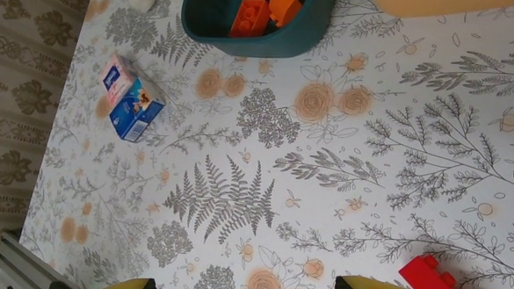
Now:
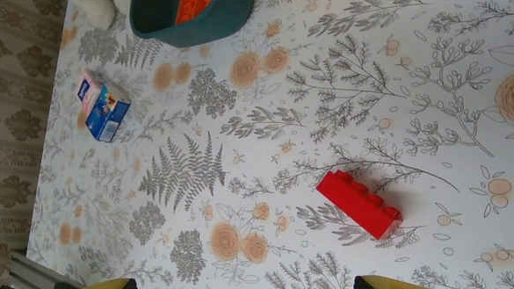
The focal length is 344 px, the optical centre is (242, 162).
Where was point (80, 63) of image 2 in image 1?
[107, 43]
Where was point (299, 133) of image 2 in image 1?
[373, 192]
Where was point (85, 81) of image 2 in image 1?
[115, 68]
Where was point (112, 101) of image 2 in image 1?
[145, 99]
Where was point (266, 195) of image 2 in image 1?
[322, 252]
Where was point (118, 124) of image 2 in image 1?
[147, 124]
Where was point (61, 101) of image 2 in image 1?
[80, 80]
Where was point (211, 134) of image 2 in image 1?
[261, 165]
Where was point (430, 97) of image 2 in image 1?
out of view
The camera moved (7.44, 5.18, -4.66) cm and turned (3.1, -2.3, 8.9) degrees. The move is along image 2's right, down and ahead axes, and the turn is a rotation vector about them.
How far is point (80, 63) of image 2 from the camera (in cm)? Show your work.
Same point in image 1: (107, 43)
Lens distortion: small
Corrected for the turn = (107, 43) rotated by (-3.1, 2.3, -8.9) degrees = (110, 85)
Disparity in x = 110 - 80 = 30 px
Pixels from centre = 110 - 242 = -132 px
Depth = (focal length * move right - pixels from centre * move ahead) / disparity = (344 * 7.44 - (-132) * (-4.66)) / 30 = (2559.36 - 615.12) / 30 = 1944.24 / 30 = 64.8 cm
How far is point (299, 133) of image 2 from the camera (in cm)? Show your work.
Same point in image 1: (373, 192)
Lens distortion: small
Corrected for the turn = (373, 192) rotated by (-3.1, 2.3, -8.9) degrees = (394, 189)
Disparity in x = 394 - 299 = 95 px
Pixels from centre = 394 - 242 = 152 px
Depth = (focal length * move right - pixels from centre * move ahead) / disparity = (344 * 7.44 - 152 * (-4.66)) / 95 = (2559.36 - (-708.32)) / 95 = 3267.68 / 95 = 34.4 cm
